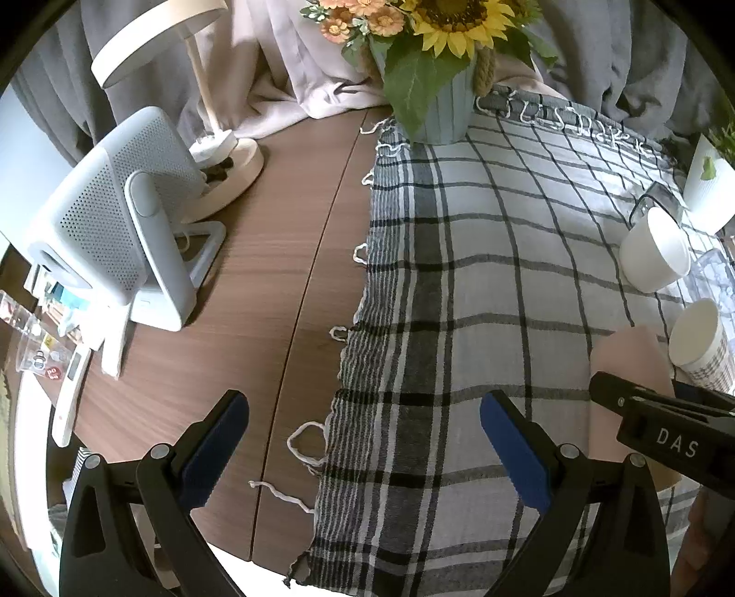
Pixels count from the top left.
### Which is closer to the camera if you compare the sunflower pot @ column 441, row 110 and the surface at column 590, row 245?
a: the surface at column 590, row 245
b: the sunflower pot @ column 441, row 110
a: the surface at column 590, row 245

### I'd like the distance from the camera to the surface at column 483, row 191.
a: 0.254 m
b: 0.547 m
a: 0.254 m

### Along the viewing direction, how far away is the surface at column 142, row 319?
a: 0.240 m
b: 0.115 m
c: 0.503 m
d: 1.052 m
a: 0.240 m

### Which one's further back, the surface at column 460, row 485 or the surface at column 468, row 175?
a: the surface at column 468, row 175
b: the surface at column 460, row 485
a: the surface at column 468, row 175

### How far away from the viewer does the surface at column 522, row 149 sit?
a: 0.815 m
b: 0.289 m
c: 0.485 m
b: 0.289 m

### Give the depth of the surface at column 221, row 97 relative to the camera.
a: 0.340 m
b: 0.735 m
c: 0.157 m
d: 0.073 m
a: 0.340 m

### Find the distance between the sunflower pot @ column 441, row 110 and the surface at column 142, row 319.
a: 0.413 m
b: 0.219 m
a: 0.413 m

